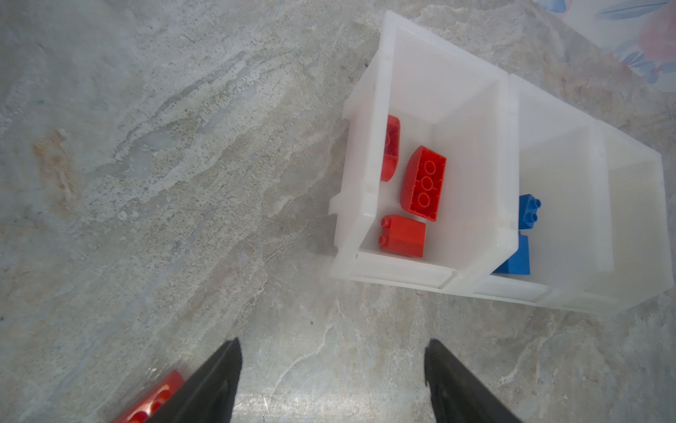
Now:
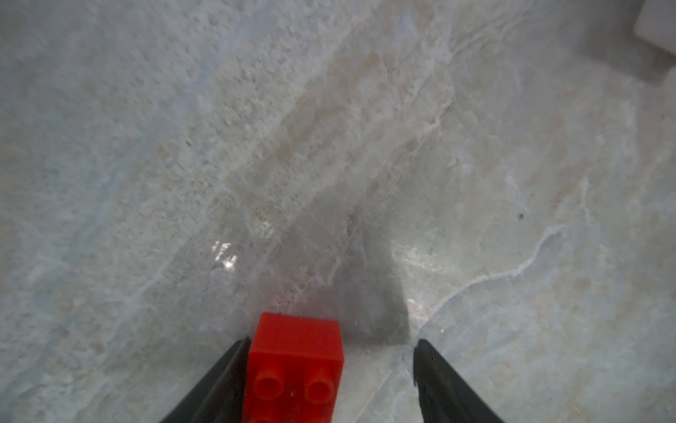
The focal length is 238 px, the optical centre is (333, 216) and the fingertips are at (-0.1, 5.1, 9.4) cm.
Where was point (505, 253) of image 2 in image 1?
[308, 343]
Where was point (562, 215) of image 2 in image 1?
[331, 318]
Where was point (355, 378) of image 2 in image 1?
out of view
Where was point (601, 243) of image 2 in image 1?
[355, 327]
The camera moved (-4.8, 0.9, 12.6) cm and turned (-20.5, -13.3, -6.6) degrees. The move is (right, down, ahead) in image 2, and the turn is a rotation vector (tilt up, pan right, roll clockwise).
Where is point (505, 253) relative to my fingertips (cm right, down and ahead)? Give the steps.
Same point in image 1: (308, 343)
Lens distortion: small
Without the rotation = (308, 343) rotated by (20.5, 13.3, 6.6) degrees = (355, 247)
Parallax in x = 355 - 505 = -150 px
Pixels from centre = 355 - 333 = 22 px
Depth = (focal length * move right - pixels from centre * move ahead) / parallax = (238 * (-4.8) - 22 * 12.6) / (-150) = (-1142.4 - 277.2) / (-150) = -1419.6 / (-150) = 9.5 cm
Right of the camera = (x - centre x) * depth / focal length = (505 - 333) * 9.5 / 238 = 6.9 cm
Down from the camera = (y - centre y) * depth / focal length = (253 - 216) * 9.5 / 238 = 1.5 cm
Offset = (right, down, depth) - fingertips = (6.9, 1.5, 9.5) - (-0.1, 5.1, 9.4) = (7.0, -3.6, 0.1) cm
Between the fingers? no
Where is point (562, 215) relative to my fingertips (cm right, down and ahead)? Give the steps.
Same point in image 1: (331, 318)
Lens distortion: small
Without the rotation = (331, 318) rotated by (20.5, 13.3, 6.6) degrees = (379, 230)
Parallax in x = 379 - 562 = -183 px
Pixels from centre = 379 - 333 = 46 px
Depth = (focal length * move right - pixels from centre * move ahead) / parallax = (238 * (-4.8) - 46 * 12.6) / (-183) = (-1142.4 - 579.6) / (-183) = -1722 / (-183) = 9.4 cm
Right of the camera = (x - centre x) * depth / focal length = (562 - 333) * 9.4 / 238 = 9.0 cm
Down from the camera = (y - centre y) * depth / focal length = (215 - 216) * 9.4 / 238 = 0.0 cm
Offset = (right, down, depth) - fingertips = (9.0, 0.0, 9.4) - (-0.1, 5.1, 9.4) = (9.1, -5.1, 0.0) cm
Between the fingers? no
